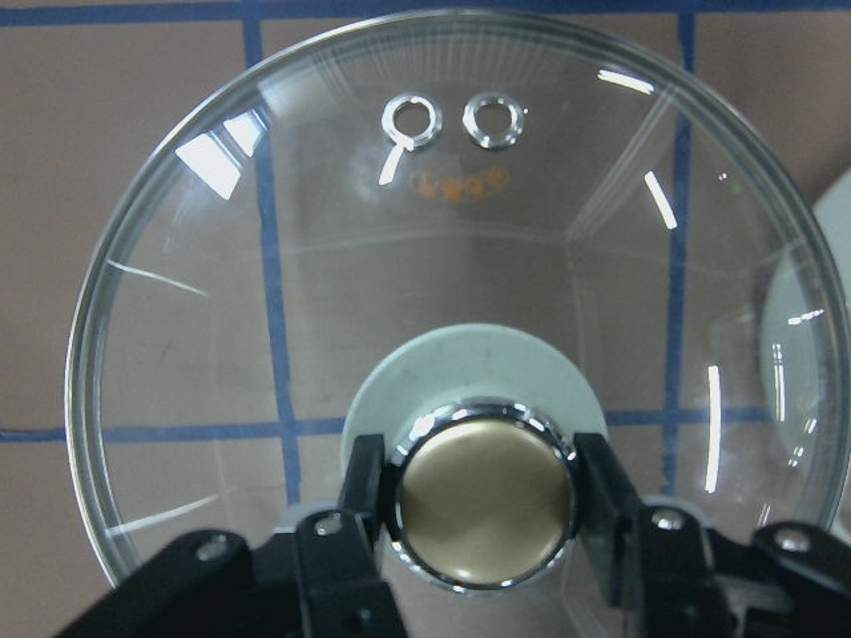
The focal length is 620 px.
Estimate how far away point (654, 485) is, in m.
0.370
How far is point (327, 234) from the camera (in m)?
0.333
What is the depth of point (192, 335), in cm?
34.3
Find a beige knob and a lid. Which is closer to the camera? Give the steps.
Beige knob: at (486, 495), depth: about 13.0 cm
Lid: at (287, 238), depth: about 33.5 cm
Depths: 13.0 < 33.5
Answer: beige knob
